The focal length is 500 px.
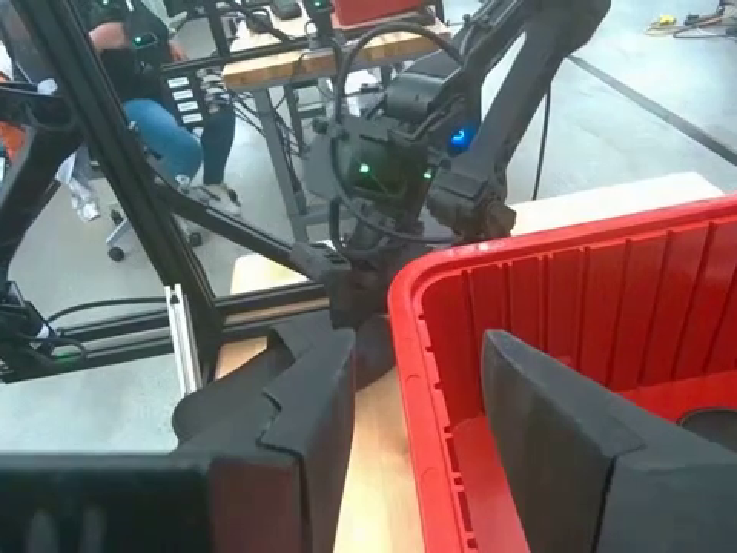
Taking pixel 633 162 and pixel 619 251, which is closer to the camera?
pixel 619 251

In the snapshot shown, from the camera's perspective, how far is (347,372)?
89 millimetres

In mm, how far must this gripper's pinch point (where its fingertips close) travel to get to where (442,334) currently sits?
307

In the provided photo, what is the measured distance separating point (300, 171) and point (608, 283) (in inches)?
84.20

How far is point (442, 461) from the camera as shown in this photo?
0.870 ft

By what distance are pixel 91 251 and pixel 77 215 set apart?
18.18 inches

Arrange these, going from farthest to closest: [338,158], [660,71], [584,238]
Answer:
1. [660,71]
2. [338,158]
3. [584,238]

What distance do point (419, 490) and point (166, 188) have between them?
15.76 inches

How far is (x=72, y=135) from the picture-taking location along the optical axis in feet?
1.597

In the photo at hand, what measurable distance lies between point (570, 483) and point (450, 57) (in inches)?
18.18

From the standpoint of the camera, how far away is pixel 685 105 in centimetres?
297.4

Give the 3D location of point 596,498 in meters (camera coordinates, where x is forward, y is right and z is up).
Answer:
(0.060, 0.028, -0.027)

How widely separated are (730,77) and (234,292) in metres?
3.733

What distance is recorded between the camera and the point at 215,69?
5.720ft

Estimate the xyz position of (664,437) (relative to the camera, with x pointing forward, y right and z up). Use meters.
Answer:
(0.063, 0.038, -0.021)

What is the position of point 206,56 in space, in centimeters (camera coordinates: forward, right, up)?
(179.5, -58.1, 79.0)

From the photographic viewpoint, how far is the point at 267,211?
94.55 inches

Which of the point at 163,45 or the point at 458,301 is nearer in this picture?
the point at 458,301

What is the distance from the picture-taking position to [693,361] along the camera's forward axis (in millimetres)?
469

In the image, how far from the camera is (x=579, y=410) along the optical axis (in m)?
0.070

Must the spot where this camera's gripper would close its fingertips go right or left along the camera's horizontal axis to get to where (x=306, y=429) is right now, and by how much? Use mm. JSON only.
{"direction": "left", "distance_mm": 20}

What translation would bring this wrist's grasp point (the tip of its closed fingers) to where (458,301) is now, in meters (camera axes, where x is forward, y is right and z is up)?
(0.285, 0.058, -0.002)

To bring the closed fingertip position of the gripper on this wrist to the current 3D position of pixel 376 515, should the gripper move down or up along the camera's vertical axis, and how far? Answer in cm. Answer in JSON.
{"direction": "down", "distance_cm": 19.6}

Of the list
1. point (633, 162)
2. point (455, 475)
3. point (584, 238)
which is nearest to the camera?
point (455, 475)

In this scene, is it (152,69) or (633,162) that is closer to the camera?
(152,69)

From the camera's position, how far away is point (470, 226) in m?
0.553

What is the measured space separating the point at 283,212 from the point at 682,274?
6.916ft
